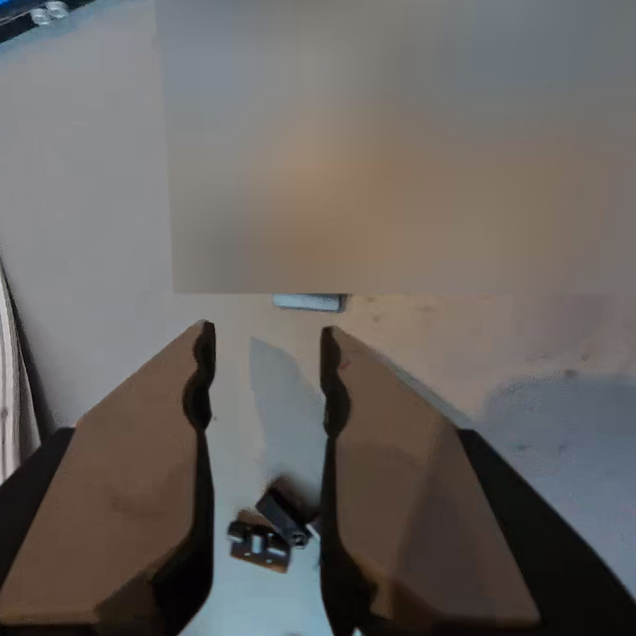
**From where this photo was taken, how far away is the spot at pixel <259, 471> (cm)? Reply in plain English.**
The image puts the spot at pixel <259, 471> at a depth of 17.8 centimeters.

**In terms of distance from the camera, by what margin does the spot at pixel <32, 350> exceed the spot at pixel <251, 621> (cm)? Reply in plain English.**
The depth offset of the spot at pixel <32, 350> relative to the spot at pixel <251, 621> is 2.7 centimeters.

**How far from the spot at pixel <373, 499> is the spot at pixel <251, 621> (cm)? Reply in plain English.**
The 3D distance between the spot at pixel <251, 621> and the spot at pixel <373, 499> comes to 14.1 centimeters.

